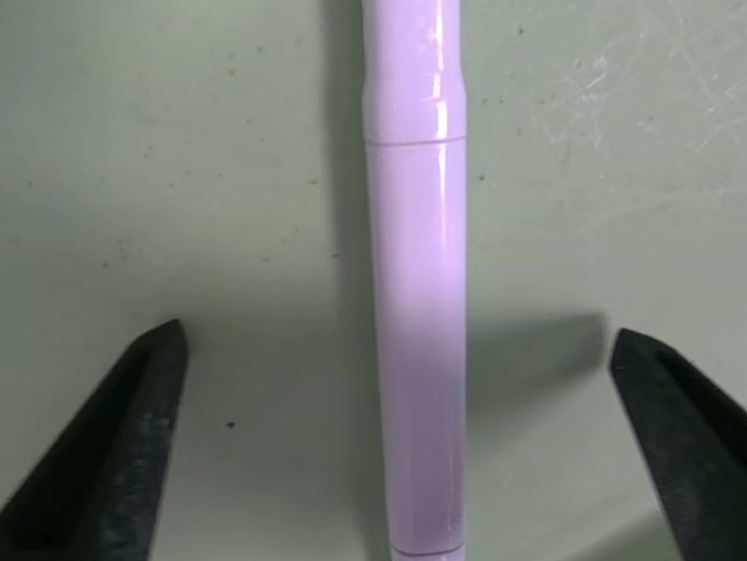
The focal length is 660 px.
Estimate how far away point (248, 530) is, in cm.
14.9
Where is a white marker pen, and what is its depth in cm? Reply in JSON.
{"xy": [420, 492], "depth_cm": 12.8}
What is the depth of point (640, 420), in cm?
11.2
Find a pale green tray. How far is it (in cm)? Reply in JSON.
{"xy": [12, 177], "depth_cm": 11.3}
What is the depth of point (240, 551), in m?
0.152
